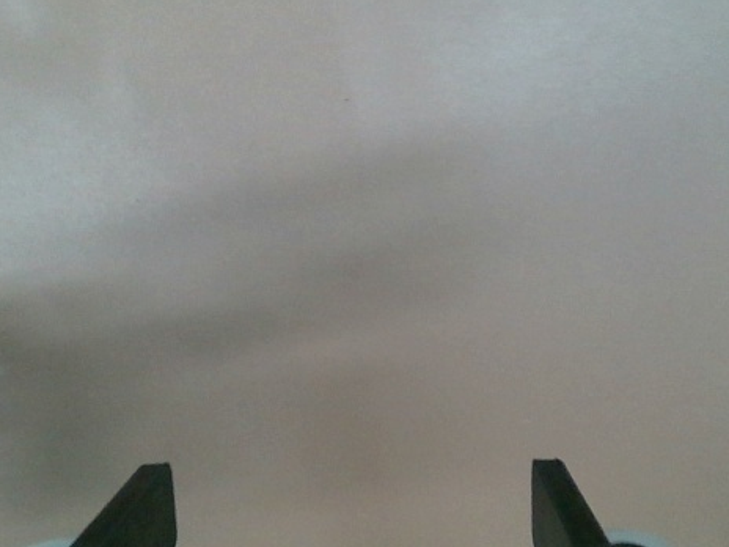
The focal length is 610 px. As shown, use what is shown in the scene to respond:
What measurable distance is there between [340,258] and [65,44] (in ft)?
1.065

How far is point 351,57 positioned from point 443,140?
11.0 cm

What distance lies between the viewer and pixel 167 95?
56.7 cm

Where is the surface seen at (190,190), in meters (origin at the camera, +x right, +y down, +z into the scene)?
(-0.166, -0.080, 0.590)

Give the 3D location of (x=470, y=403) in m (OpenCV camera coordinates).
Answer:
(0.106, 0.129, 0.608)

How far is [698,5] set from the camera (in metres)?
0.474

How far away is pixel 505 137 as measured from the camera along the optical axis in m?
0.529

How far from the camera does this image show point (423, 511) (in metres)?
0.653

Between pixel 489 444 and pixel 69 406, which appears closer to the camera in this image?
pixel 489 444

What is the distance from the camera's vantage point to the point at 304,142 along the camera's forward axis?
1.836 feet

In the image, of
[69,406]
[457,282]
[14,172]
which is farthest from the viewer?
[69,406]

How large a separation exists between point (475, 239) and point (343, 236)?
0.124 metres

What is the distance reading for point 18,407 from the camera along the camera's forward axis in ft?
2.274

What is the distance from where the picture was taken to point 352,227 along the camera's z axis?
1.886 ft

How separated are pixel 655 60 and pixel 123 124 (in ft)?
1.590

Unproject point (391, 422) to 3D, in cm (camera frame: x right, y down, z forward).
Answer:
(2.9, 15.1, 62.8)

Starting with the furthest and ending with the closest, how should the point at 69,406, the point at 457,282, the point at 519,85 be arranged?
the point at 69,406, the point at 457,282, the point at 519,85

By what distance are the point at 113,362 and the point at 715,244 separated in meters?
0.606

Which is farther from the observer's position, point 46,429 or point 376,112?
point 46,429

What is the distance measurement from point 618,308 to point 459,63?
10.55 inches

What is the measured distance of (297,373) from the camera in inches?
24.71

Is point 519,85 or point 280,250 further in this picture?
point 280,250

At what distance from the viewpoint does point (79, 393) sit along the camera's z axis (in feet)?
2.217
